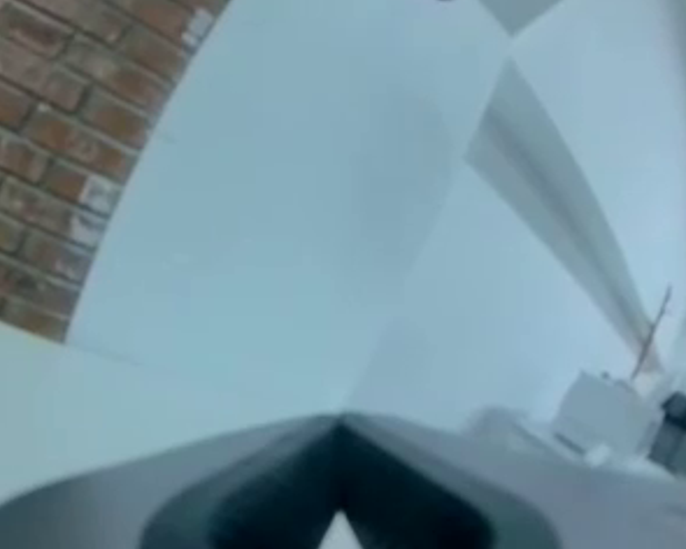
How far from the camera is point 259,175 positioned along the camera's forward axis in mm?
388

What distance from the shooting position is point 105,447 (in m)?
0.253

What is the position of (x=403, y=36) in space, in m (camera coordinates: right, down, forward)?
(0.086, -0.327, 0.417)

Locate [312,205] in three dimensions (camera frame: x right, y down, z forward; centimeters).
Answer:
(-3.8, -8.6, 43.2)

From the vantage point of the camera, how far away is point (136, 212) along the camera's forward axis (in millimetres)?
336

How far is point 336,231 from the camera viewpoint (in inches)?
18.10

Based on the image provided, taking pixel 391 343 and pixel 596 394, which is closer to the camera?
pixel 391 343

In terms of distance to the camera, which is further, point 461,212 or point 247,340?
point 461,212

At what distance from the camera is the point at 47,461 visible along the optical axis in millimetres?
202

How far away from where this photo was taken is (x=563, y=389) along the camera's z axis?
1667mm

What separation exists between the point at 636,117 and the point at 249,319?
1.432 meters

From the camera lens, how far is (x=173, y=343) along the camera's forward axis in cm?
39.7

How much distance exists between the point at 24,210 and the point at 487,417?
1.497m

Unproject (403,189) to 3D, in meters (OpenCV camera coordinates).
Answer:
(0.088, -0.122, 0.492)

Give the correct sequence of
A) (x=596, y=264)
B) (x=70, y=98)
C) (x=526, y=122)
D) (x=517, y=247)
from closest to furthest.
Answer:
(x=70, y=98)
(x=526, y=122)
(x=517, y=247)
(x=596, y=264)

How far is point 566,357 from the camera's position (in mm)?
1535

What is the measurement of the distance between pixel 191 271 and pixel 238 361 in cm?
13.9

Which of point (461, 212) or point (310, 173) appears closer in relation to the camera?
point (310, 173)

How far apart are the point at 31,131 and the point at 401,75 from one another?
1.782 ft

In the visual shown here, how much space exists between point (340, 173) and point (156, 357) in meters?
0.324

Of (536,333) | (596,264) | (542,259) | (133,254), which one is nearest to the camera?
(133,254)

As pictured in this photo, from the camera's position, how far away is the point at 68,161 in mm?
421

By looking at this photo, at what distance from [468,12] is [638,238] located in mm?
1351
